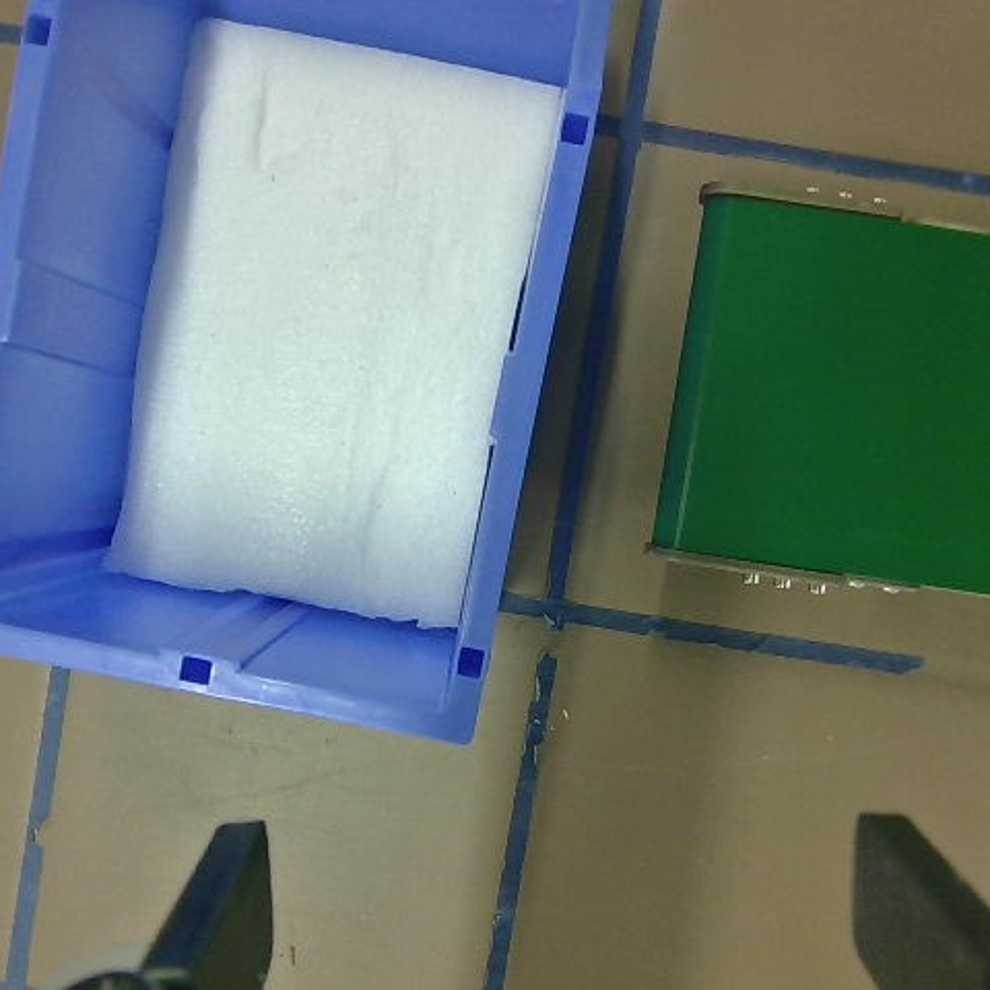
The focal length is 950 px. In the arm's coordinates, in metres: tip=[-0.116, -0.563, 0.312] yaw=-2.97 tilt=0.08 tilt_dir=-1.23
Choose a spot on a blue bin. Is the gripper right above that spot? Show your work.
Blue bin: pixel (23, 586)
Going straight down, the gripper lands at: (514, 596)
Error right in the picture ~ -0.196 m
Error up in the picture ~ 0.019 m
Picture right, in the arm's axes = (cos(yaw), sin(yaw)) = (cos(-2.97), sin(-2.97)) = (-0.985, -0.171)
Picture up, in the arm's axes = (-sin(yaw), cos(yaw)) = (0.171, -0.985)
Move = error right * picture right + error up * picture up = -0.196 * (-0.985, -0.171) + 0.019 * (0.171, -0.985) = (0.196, 0.015) m
Target = tip + move = (-0.116, -0.563) + (0.196, 0.015) = (0.080, -0.548) m
Distance to move = sqrt(0.196**2 + 0.015**2) = 0.197 m
Lined up (within 0.02 m)? 0.197 >= 0.02, so no
